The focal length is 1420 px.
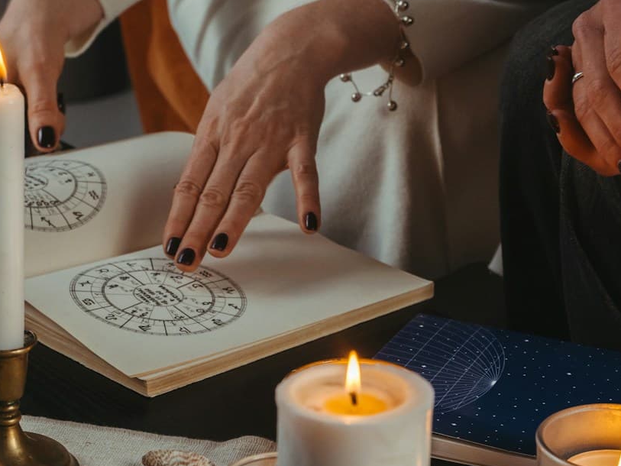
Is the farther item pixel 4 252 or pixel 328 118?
pixel 328 118

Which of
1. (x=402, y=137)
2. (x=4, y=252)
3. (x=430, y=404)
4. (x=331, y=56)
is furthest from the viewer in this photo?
(x=402, y=137)

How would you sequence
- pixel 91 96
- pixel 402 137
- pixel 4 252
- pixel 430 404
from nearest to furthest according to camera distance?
pixel 430 404 < pixel 4 252 < pixel 402 137 < pixel 91 96

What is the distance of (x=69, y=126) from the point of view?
287cm

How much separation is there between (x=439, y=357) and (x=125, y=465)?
0.23 metres

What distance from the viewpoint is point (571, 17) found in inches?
47.9

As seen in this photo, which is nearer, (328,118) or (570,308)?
(570,308)

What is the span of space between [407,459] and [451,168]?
0.99 metres

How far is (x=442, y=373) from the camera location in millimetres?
897

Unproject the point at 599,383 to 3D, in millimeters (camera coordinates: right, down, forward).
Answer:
(177, 93, 890)

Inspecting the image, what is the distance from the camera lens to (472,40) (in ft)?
4.53

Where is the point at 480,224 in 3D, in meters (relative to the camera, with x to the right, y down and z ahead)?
(0.18, -0.01, 1.56)

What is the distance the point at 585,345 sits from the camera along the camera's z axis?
1030mm

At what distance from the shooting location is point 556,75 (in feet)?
3.41

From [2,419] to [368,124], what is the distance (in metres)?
0.79

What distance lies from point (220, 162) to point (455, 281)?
52 cm

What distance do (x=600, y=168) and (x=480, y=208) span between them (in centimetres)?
52

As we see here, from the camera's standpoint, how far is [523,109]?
125 cm

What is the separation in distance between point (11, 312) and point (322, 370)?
0.22 m

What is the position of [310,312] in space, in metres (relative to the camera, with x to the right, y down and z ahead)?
(0.00, 0.06, 1.02)

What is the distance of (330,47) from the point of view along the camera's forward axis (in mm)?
1239

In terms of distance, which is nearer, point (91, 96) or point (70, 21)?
point (70, 21)

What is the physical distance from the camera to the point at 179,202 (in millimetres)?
1095
